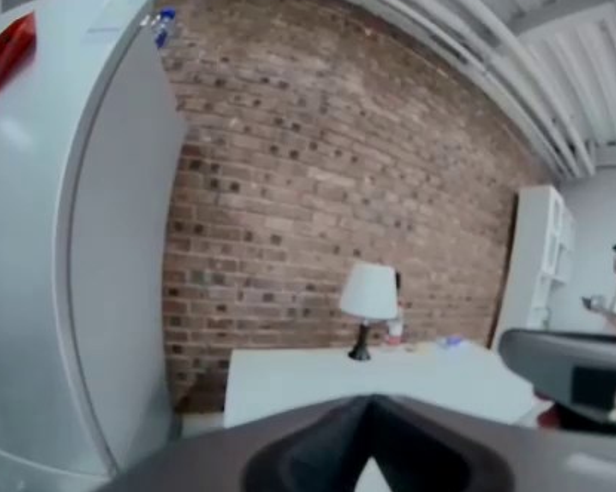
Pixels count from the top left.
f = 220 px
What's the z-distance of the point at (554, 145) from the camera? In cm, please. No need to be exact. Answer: about 130 cm
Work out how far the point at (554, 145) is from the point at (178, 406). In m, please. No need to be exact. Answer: about 3.37 m
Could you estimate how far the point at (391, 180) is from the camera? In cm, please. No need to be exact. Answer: about 103 cm
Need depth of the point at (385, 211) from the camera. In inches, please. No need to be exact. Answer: about 40 in
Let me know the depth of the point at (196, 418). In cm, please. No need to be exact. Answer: about 81 cm
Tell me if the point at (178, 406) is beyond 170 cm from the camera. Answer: no
